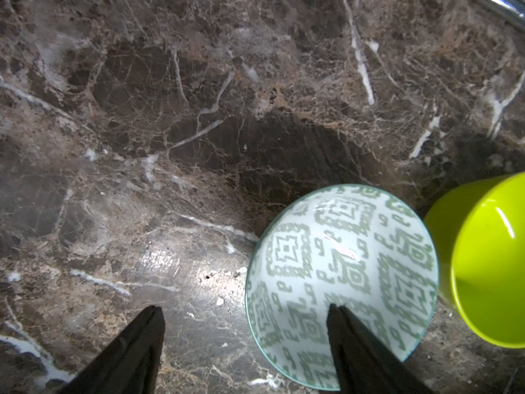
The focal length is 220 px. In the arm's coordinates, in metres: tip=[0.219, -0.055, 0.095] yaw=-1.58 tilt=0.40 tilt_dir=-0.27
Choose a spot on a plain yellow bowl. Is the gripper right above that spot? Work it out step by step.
Plain yellow bowl: at (497, 223)
Spot straight below the gripper: (234, 249)
Offset right in the picture: about 0.221 m
Offset up in the picture: about 0.017 m
Picture right, in the arm's axes = (cos(yaw), sin(yaw)) = (cos(-1.58), sin(-1.58)) = (-0.009, -1.000)
Picture up, in the arm's axes = (-sin(yaw), cos(yaw)) = (1.000, -0.009)
Move = offset right * picture right + offset up * picture up = 0.221 * (-0.009, -1.000) + 0.017 * (1.000, -0.009) = (0.015, -0.221) m
New position = tip + move = (0.219, -0.055) + (0.015, -0.221) = (0.234, -0.276) m
Length of the move = sqrt(0.015^2 + (-0.221)^2) = 0.222 m
Lined up (within 0.02 m)? 0.222 >= 0.02, so no
